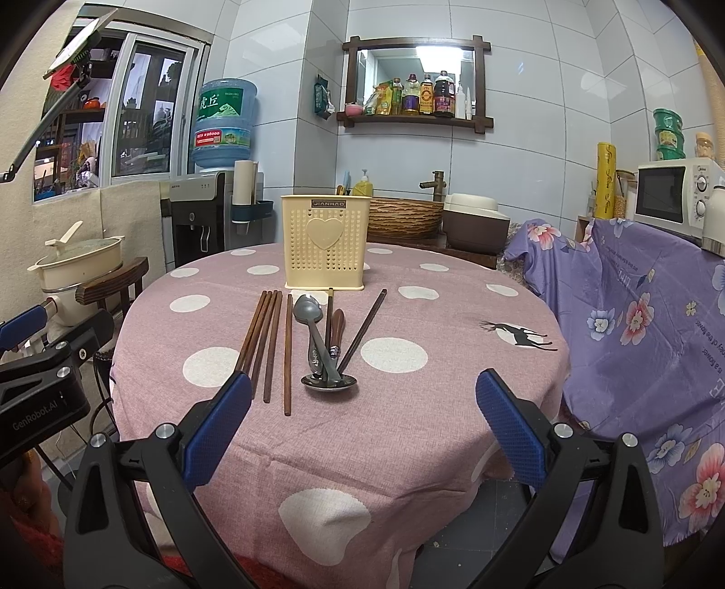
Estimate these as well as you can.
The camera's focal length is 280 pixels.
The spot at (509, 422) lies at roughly 7.8 cm from the camera.
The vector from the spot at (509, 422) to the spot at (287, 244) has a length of 40.7 cm.
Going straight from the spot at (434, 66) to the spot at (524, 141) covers 58.5 cm.
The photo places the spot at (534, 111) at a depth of 94.5 cm.
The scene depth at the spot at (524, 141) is 102.5 cm.
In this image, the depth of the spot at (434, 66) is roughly 102.7 cm.
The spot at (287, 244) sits 42.7 cm from the camera.
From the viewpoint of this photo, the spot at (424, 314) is 38.8 cm away.
